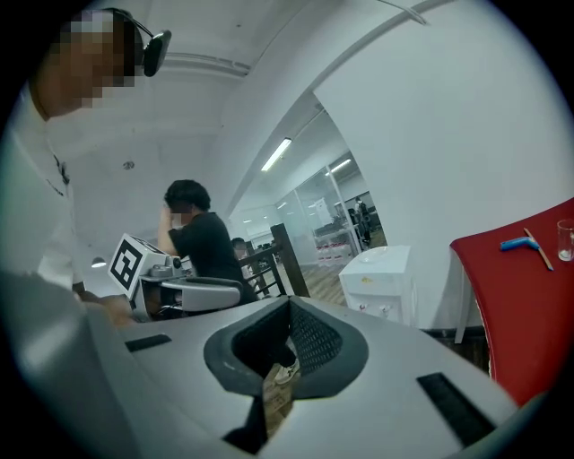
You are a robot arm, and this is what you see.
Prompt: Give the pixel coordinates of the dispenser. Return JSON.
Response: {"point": [381, 282]}

